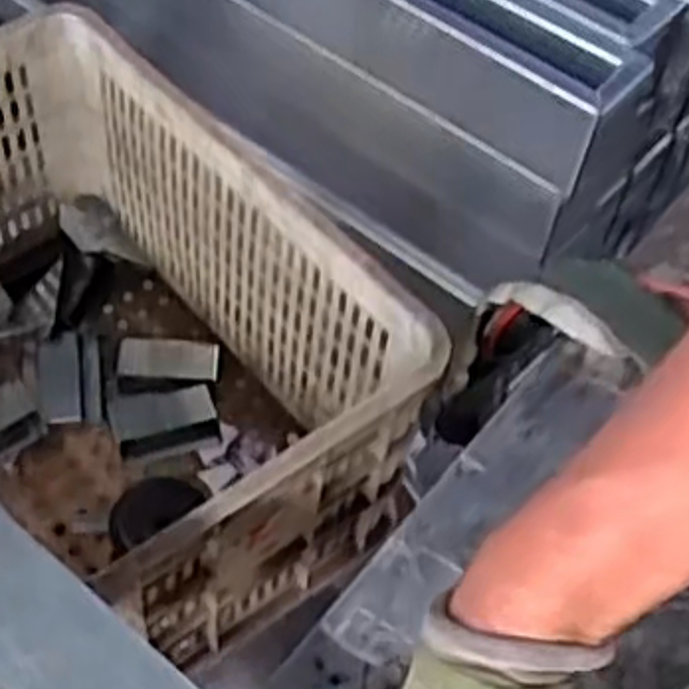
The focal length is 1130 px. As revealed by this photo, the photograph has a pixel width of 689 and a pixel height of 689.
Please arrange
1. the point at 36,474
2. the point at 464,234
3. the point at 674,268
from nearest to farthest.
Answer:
the point at 674,268 → the point at 36,474 → the point at 464,234

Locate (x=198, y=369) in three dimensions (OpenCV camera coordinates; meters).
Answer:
(-0.146, 0.025, 1.127)

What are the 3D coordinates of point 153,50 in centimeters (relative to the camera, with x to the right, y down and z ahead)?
(-22.8, -34.6, 135.1)

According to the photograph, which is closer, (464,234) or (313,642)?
(313,642)

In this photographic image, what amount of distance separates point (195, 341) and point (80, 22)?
1.060 ft

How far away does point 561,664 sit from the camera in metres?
0.417

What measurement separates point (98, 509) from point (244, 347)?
21.8cm

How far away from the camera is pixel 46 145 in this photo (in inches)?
45.17

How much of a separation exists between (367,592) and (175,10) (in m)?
0.805

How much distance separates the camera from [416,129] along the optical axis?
115.0cm

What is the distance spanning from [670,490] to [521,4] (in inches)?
29.71

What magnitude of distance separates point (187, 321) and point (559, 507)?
0.781 metres

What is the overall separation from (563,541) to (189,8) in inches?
39.17

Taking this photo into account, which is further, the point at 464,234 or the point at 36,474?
the point at 464,234

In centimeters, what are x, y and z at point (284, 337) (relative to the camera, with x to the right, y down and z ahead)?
(-5.7, -0.6, 104.2)

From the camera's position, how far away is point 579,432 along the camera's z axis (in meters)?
0.827

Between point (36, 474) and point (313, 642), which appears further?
point (36, 474)

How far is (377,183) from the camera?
124.6cm

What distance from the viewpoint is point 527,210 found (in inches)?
43.63

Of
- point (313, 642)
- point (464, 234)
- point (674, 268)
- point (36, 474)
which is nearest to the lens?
point (313, 642)

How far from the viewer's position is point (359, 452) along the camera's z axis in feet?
2.870

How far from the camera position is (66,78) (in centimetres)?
107.5

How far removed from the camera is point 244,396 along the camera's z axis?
1.129 meters
